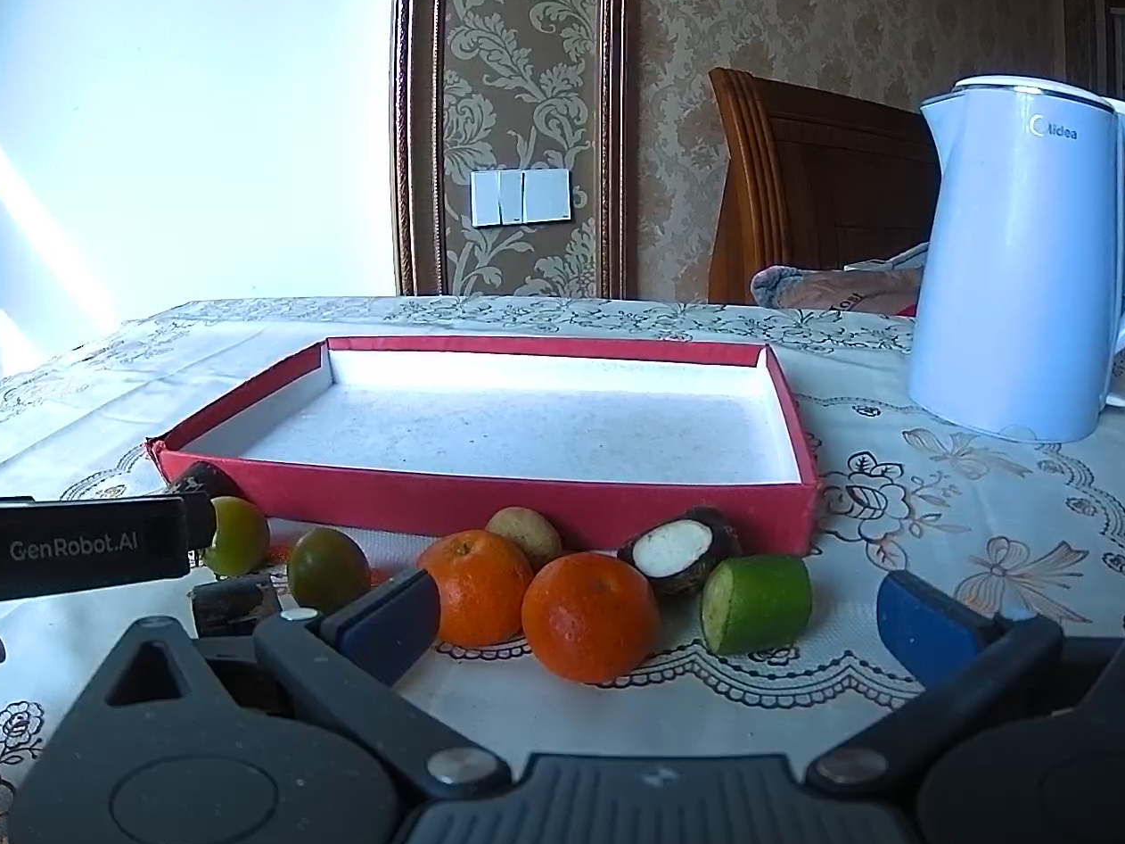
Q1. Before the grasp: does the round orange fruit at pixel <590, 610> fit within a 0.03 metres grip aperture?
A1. No

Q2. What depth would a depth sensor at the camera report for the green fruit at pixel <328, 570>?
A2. Close to 0.207 metres.

